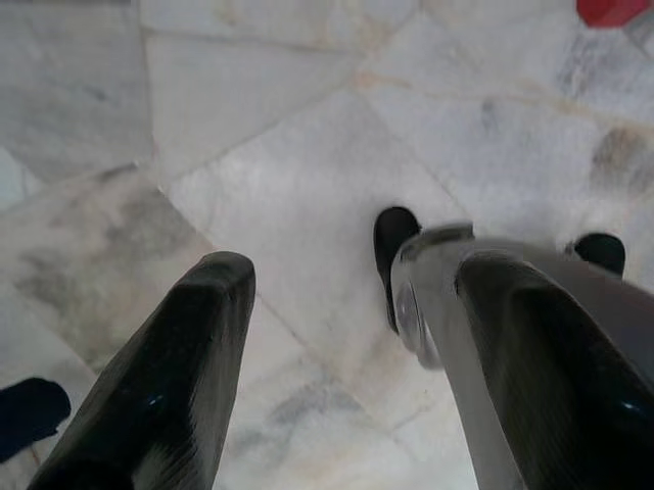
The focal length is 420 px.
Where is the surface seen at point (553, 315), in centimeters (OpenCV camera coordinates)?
(3.7, 1.2, 6.8)

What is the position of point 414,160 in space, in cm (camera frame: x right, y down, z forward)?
(12.1, -12.5, 60.7)

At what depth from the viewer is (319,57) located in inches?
23.63

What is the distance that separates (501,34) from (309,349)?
0.54 meters

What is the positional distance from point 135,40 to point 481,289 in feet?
2.30

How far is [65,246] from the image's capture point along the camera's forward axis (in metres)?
0.66

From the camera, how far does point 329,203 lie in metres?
0.62

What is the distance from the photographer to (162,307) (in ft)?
0.23

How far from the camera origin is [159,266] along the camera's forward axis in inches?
25.70

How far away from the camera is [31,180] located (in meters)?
0.66

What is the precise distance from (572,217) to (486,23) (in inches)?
12.02

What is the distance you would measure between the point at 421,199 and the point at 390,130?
11.2cm

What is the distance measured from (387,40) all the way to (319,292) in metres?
0.39

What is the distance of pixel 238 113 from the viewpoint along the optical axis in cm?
61.7

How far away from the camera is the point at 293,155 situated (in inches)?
24.33

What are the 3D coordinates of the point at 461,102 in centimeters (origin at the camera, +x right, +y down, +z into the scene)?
(18.7, -20.7, 59.4)

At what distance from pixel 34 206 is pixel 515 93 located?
76.5cm

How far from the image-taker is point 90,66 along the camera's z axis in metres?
0.63
